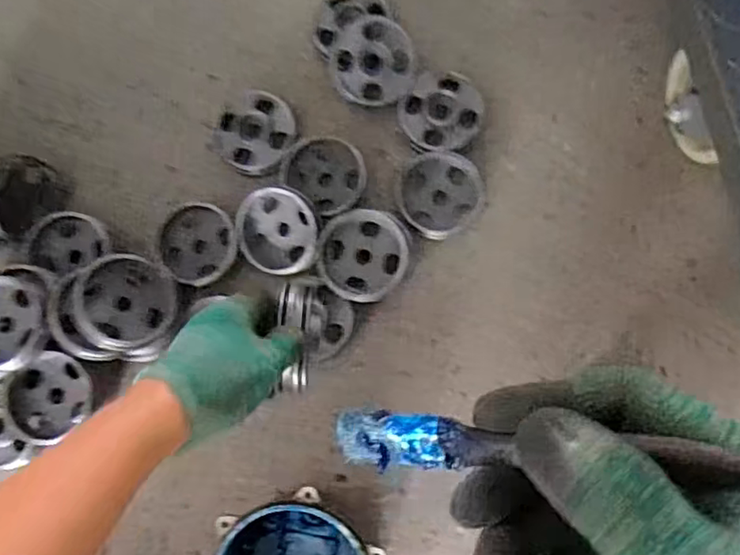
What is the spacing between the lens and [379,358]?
64.5 cm

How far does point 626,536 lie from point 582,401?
0.047 m

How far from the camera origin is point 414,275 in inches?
25.50

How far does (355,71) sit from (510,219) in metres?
0.226

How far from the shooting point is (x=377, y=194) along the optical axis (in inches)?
26.45

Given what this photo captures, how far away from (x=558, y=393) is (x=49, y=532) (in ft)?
0.818

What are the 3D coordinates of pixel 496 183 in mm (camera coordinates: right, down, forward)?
(134, -99, 663)

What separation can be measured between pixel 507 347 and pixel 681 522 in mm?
487

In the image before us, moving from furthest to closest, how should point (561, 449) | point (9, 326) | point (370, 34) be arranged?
point (370, 34), point (9, 326), point (561, 449)

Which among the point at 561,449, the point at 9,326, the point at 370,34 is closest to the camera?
the point at 561,449

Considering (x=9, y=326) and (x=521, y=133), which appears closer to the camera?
(x=9, y=326)

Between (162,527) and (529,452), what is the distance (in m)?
0.571

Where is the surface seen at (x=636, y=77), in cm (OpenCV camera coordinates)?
(28.3, -21.1, 67.1)

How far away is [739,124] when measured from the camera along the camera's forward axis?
48.2 centimetres

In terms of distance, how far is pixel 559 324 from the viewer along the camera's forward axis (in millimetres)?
637

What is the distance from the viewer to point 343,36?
67.0cm

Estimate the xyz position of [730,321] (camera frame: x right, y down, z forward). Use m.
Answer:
(0.361, 0.044, 0.623)

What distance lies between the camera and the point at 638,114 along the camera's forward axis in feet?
2.190

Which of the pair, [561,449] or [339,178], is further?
[339,178]

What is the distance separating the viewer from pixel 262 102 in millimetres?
689

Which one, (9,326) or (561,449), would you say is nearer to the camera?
(561,449)

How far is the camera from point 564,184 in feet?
2.171

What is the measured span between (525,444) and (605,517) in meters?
0.032
